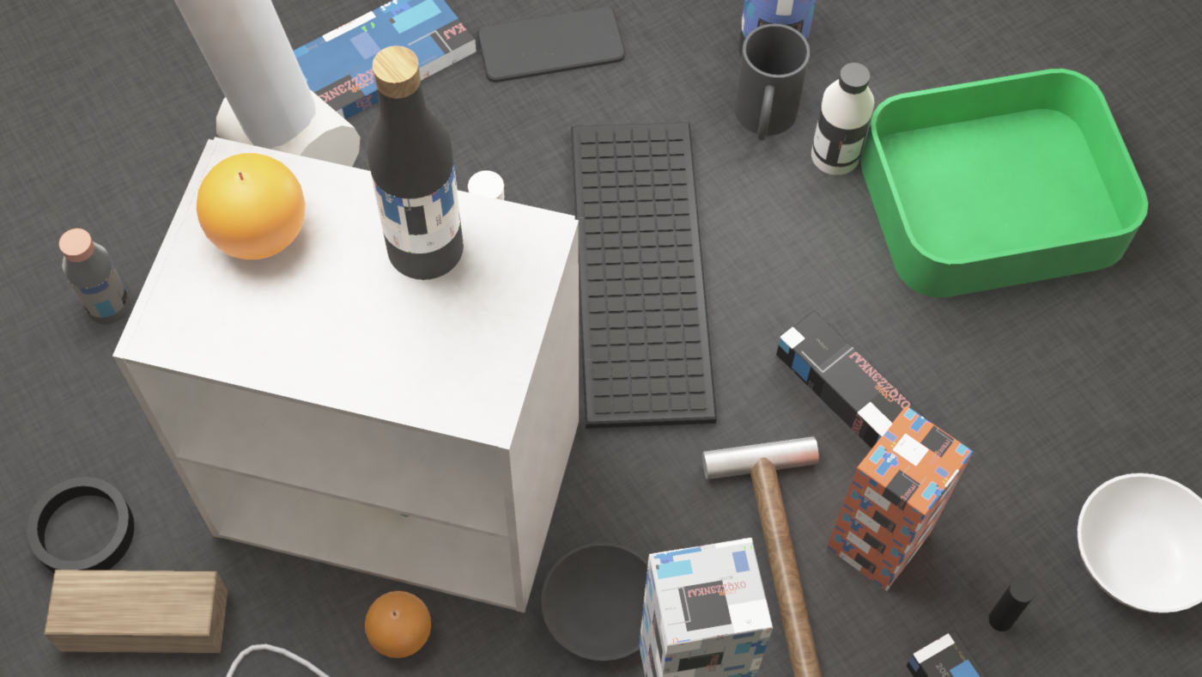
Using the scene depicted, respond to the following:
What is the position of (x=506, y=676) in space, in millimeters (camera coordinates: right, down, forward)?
(-87, 311, 1488)

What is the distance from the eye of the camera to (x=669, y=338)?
1.636 meters

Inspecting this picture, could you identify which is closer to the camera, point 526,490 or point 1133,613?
point 526,490

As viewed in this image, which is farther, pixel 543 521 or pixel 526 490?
pixel 543 521

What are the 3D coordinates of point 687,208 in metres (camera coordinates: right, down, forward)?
(0.091, -0.138, 1.709)

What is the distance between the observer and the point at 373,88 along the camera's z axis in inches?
69.62

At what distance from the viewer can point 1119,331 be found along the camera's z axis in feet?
5.463

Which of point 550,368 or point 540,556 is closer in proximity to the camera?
point 550,368

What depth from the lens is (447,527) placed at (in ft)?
5.078

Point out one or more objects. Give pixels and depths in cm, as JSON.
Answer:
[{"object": "bottle", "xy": [843, 121], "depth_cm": 166.6}]

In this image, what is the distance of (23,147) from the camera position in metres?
1.756

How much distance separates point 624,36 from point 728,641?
933mm

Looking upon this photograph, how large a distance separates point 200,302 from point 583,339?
0.493 metres

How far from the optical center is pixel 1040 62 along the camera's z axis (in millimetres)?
1826

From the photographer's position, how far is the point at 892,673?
1.494 m

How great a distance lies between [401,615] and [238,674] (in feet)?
0.549

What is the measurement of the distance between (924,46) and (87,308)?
95.7 cm

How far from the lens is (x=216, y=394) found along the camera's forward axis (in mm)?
1406
